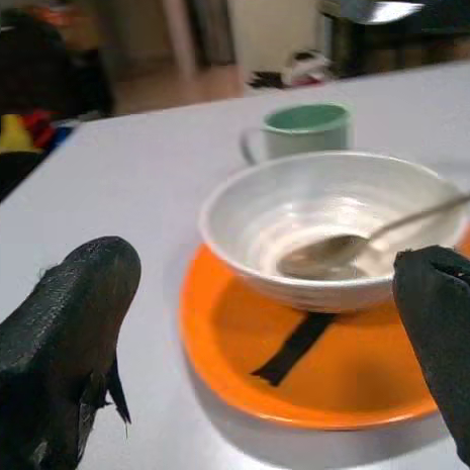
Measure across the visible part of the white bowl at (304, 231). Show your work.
True size ≈ 14.7 cm
Opposite edges: (201, 231), (464, 231)
Apparent size = 464 - 201 = 263 px
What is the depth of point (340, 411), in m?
0.209
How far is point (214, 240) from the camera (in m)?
0.261
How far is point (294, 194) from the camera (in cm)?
32.9
